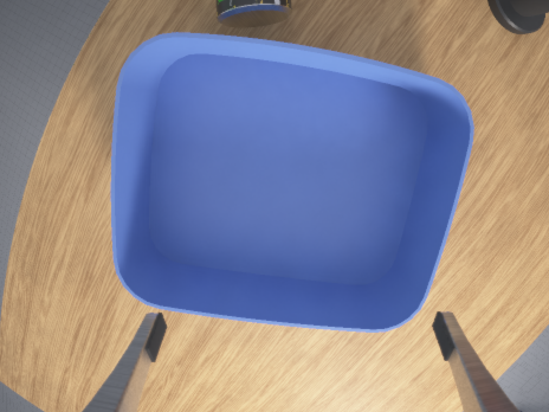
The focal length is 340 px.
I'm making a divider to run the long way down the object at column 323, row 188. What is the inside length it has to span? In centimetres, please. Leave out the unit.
31.3
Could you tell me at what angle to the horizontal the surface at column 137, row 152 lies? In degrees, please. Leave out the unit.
90
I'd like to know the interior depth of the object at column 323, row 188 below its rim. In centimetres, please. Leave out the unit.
9.7
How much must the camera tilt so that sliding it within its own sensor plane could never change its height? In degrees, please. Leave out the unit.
16
